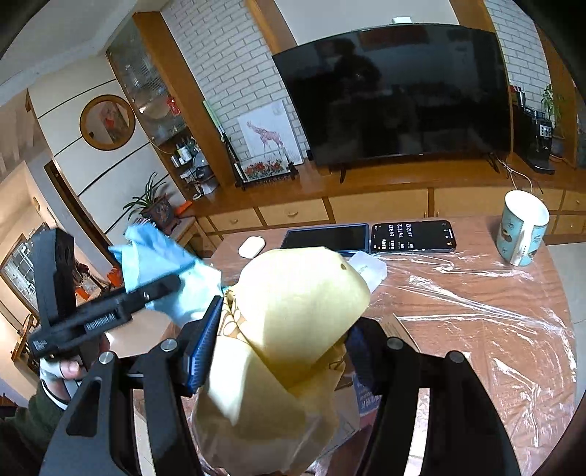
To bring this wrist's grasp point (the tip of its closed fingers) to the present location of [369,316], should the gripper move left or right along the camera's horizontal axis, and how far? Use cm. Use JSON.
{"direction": "right", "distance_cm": 11.2}

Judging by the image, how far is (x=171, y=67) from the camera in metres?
1.16

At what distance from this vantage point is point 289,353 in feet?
0.28

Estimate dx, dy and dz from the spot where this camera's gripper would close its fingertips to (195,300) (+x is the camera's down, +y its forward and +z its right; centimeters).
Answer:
(1.6, 7.3, -8.4)

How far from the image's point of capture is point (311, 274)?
8.6cm

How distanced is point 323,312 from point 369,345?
0.02m

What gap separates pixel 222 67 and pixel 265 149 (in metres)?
0.78

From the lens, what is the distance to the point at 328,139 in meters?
1.10

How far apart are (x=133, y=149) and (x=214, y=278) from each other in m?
1.93

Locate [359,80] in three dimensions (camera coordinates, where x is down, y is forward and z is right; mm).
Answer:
(-795, 816, 369)

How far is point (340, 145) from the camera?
1102 millimetres

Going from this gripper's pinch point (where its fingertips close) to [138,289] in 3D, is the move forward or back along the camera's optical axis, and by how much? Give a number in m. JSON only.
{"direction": "forward", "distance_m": 0.034}

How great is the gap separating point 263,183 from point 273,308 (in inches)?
61.12

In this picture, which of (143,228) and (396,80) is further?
(396,80)

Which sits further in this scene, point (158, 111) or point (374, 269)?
point (158, 111)

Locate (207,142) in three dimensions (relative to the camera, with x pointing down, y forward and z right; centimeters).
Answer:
(-81.4, 156.5, -58.6)

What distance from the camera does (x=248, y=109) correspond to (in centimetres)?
147.2

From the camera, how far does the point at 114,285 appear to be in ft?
8.11

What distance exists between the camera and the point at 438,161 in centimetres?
96.8

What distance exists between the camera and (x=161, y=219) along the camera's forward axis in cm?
152.6

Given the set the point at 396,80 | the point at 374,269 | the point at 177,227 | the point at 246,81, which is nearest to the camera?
the point at 374,269

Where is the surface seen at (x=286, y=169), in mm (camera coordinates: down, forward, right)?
(-499, 1400, 27)

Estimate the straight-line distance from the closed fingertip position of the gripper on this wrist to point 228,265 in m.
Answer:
0.35

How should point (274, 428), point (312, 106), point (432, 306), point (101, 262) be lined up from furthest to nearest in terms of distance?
1. point (101, 262)
2. point (312, 106)
3. point (432, 306)
4. point (274, 428)

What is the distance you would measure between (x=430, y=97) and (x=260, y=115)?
1165 millimetres

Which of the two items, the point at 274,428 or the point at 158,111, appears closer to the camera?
the point at 274,428

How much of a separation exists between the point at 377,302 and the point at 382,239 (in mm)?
113
